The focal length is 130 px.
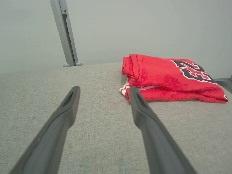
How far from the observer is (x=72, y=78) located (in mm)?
321

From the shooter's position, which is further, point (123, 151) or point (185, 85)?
point (185, 85)

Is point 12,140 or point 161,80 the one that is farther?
point 161,80

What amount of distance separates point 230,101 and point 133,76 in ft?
0.65

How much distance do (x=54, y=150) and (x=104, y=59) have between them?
0.65 m

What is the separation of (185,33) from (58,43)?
0.65 metres

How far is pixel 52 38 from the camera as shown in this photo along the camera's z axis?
0.58m

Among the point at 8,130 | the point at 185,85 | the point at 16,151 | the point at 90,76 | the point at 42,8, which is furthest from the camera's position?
the point at 42,8

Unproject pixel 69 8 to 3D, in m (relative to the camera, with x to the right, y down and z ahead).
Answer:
(-0.206, -0.348, 0.521)

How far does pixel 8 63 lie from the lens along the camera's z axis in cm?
62.7

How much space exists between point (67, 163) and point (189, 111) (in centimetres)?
21.6

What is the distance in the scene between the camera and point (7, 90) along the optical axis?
0.917 feet

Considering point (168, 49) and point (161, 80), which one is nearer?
point (161, 80)

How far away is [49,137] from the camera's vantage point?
0.06 metres

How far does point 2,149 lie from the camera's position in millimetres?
167

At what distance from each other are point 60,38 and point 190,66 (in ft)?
1.85

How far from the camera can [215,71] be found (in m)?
0.81

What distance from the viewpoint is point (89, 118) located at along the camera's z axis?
0.702ft

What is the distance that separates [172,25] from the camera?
0.61 m

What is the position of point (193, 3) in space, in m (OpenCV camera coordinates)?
(0.350, -0.380, 0.565)

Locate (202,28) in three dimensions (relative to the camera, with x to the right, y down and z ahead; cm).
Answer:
(43.7, -29.3, 63.8)

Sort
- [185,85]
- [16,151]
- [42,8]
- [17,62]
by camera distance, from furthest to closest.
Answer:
[17,62]
[42,8]
[185,85]
[16,151]

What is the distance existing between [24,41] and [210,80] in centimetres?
74.9
